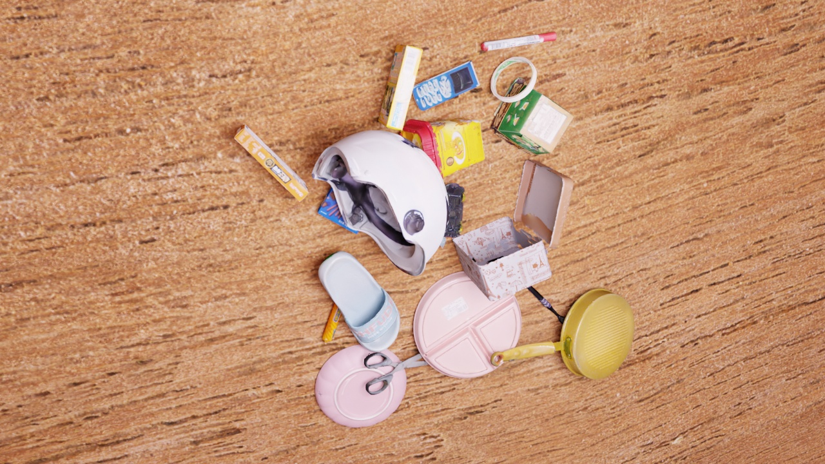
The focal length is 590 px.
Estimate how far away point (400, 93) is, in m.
1.016
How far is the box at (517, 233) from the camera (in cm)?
111.7
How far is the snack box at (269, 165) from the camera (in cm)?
102.5
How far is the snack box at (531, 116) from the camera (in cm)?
109.8
